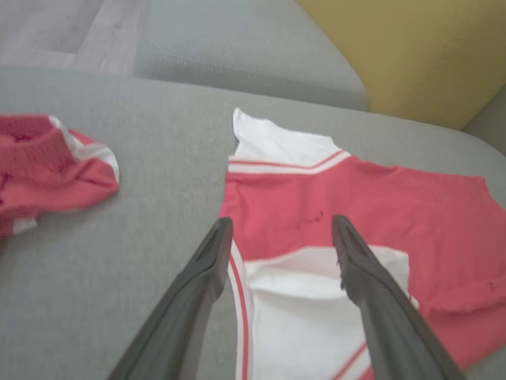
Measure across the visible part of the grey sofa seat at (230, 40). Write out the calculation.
True span ≈ 52.9 cm
Edge pixels: (143, 27), (343, 57)
Span in pixels = √((343 − 143)² + (57 − 27)²) = 202 px
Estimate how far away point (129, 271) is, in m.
0.184
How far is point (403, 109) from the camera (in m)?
0.685
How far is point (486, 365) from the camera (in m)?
0.241
